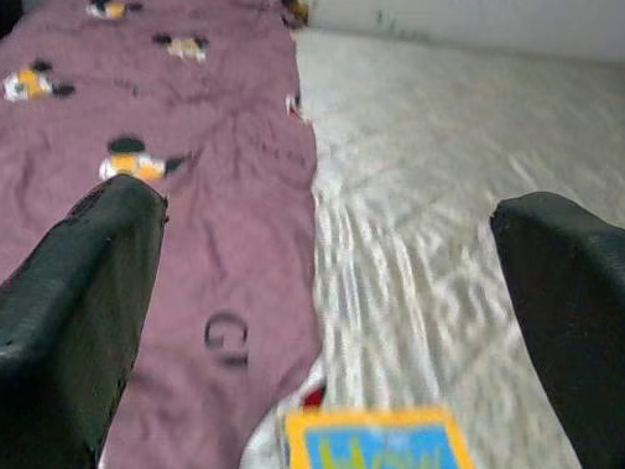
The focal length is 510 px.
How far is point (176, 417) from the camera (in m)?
0.358
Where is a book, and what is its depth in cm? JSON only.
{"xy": [383, 451], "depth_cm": 43.7}
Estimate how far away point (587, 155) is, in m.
0.991
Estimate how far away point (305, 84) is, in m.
1.085
